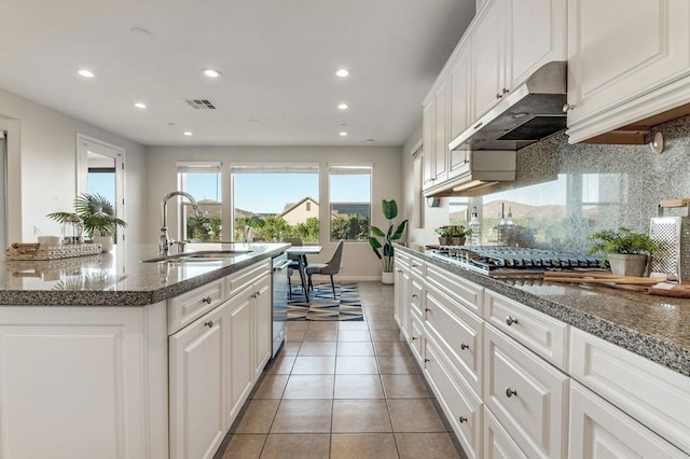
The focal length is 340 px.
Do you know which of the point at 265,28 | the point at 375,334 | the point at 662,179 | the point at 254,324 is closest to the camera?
the point at 662,179

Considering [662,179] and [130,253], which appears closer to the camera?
[662,179]

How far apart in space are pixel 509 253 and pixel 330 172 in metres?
5.52

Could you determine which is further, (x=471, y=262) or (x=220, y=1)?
(x=220, y=1)

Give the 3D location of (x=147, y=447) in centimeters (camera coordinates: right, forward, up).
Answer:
(-62, 107, -68)

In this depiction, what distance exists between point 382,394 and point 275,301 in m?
1.11

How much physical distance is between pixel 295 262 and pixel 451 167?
3.40m

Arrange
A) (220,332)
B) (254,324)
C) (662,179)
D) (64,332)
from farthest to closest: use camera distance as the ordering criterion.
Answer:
(254,324), (220,332), (662,179), (64,332)

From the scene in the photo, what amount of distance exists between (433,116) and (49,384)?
10.2ft

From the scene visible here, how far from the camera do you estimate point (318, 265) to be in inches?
221

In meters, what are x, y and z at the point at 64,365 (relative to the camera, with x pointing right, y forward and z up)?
(-0.87, 1.05, -0.42)

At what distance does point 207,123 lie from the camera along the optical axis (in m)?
5.44

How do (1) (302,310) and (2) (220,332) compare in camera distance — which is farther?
(1) (302,310)

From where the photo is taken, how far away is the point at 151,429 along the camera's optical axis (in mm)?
1084

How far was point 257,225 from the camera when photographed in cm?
711

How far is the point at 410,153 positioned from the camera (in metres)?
6.20

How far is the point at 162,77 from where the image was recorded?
371cm

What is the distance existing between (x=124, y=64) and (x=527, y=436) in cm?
430

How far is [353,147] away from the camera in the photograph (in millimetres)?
7012

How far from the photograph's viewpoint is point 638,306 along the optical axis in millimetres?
834

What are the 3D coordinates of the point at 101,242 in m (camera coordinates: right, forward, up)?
(-1.66, 2.34, -0.09)

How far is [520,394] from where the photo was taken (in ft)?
3.63

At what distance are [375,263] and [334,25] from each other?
16.4 ft
